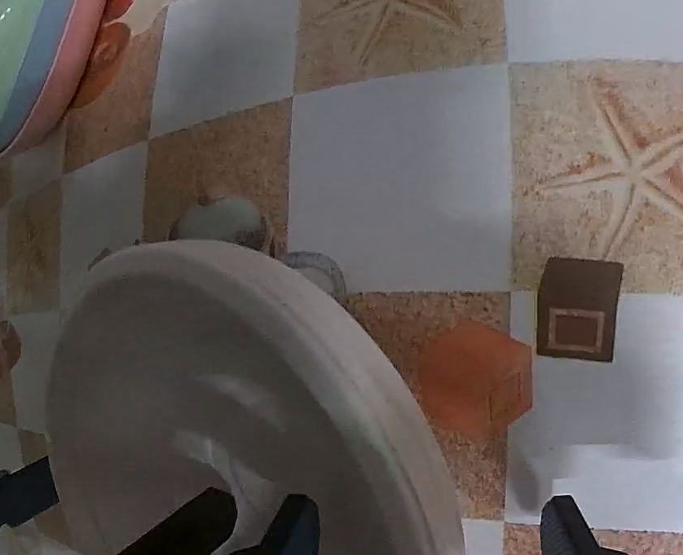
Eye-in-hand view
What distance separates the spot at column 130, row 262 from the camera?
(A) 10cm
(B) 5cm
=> (A) 10cm
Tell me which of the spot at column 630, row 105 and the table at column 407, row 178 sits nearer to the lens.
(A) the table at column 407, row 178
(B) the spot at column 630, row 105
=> (B) the spot at column 630, row 105
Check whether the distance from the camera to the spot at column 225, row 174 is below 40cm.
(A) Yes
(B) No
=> (A) Yes
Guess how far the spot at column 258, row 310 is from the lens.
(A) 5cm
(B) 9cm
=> (B) 9cm
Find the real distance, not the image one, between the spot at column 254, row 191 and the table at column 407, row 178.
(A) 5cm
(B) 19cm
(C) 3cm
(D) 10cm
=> (A) 5cm
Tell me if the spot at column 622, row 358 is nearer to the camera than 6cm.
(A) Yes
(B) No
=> (B) No
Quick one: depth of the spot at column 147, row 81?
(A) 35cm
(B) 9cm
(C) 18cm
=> (C) 18cm
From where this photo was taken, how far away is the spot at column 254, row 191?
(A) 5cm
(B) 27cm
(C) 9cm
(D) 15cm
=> (D) 15cm
